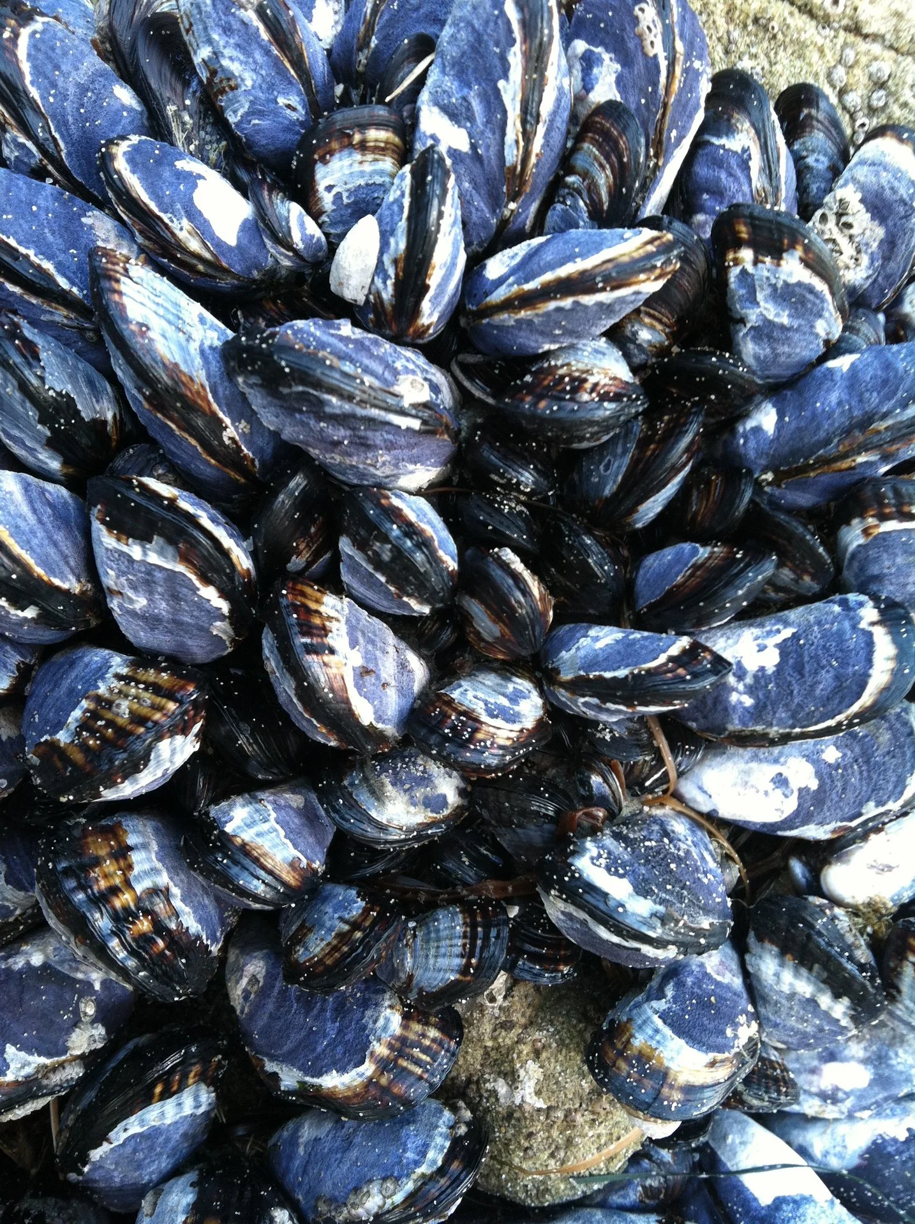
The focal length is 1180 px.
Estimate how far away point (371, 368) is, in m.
0.275
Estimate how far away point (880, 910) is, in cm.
34.2
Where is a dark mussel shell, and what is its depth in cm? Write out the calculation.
Position in the image: (350, 402)
Endpoints: (230, 340), (453, 453)
Span in the image = √((453 − 230)² + (453 − 340)²) = 250 px
Physical span ≈ 5.8 cm
Distance = focal length × physical span ÷ span in the image = 1180 × 5.8 ÷ 250 = 27.4 cm
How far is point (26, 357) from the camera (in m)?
0.285
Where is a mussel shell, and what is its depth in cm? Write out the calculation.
Position in the image: (180, 379)
Endpoints: (102, 250), (249, 497)
Span in the image = √((249 − 102)² + (497 − 250)²) = 287 px
Physical span ≈ 6.9 cm
Distance = focal length × physical span ÷ span in the image = 1180 × 6.9 ÷ 287 = 28.4 cm
